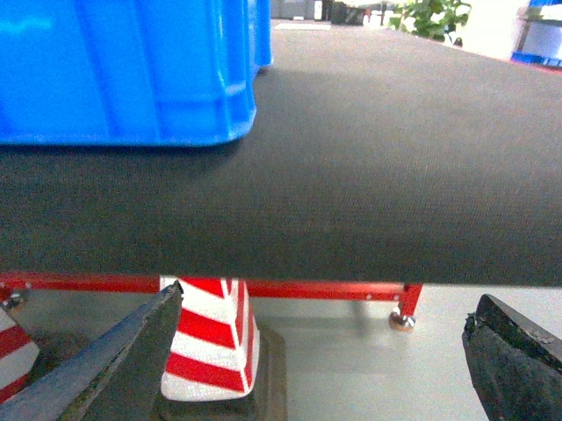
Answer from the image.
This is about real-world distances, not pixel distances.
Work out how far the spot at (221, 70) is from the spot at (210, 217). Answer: 7.9 centimeters
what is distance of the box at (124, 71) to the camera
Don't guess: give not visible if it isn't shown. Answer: 17.7 centimeters
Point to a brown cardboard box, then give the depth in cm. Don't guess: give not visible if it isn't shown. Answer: not visible
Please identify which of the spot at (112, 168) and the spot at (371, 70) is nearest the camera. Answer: the spot at (112, 168)
